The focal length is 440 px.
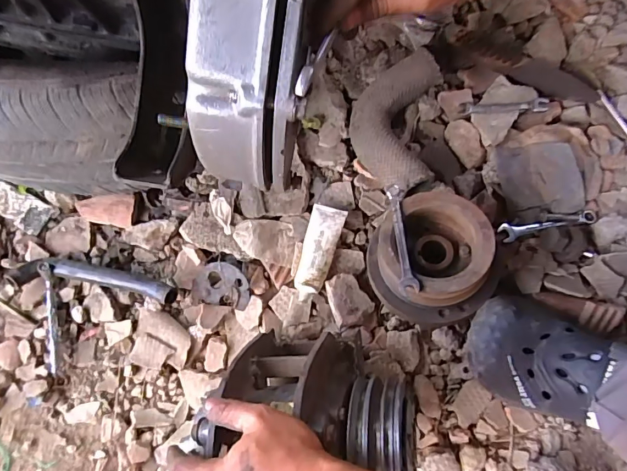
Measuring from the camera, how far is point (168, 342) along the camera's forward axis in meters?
0.56

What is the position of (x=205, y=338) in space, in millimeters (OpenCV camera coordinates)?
(-135, 129, 555)

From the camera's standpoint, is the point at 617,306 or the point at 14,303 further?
the point at 14,303

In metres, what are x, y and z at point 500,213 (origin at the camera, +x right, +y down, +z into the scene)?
(0.249, -0.029, 0.566)

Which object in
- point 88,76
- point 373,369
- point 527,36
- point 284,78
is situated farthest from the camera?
point 527,36

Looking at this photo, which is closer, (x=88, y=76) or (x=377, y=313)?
(x=88, y=76)

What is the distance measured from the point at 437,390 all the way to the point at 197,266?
1.125ft

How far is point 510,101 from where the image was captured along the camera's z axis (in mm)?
617

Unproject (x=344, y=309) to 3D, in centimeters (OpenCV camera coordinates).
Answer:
(3.9, 9.2, 54.1)

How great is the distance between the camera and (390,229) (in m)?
0.50

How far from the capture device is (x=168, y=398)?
21.54 inches

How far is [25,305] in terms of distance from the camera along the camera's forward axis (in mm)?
581

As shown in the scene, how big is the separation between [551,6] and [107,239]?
0.75 m

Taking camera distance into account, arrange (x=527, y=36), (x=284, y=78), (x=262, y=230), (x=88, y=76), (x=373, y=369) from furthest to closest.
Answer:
1. (x=527, y=36)
2. (x=262, y=230)
3. (x=373, y=369)
4. (x=88, y=76)
5. (x=284, y=78)

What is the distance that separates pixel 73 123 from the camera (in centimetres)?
47.9

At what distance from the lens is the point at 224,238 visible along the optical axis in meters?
0.58

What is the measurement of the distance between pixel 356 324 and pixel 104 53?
1.499 ft

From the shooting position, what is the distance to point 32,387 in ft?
1.82

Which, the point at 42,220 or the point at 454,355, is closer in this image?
the point at 454,355

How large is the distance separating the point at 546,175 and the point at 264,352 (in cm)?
43.5

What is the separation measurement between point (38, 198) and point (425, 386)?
0.56 meters

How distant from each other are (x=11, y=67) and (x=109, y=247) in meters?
0.23

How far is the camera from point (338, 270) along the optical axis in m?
0.57
